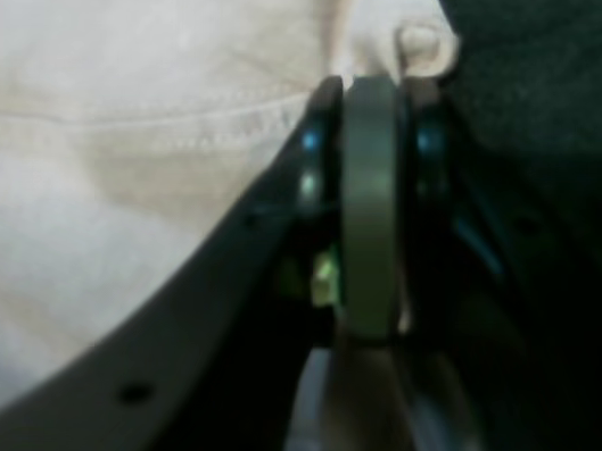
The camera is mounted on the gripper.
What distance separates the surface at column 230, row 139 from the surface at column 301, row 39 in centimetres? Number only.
2.3
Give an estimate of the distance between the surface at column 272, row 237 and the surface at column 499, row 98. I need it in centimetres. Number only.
5.7
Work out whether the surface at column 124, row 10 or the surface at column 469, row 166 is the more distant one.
surface at column 124, row 10
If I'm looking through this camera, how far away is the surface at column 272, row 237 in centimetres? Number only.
8.3
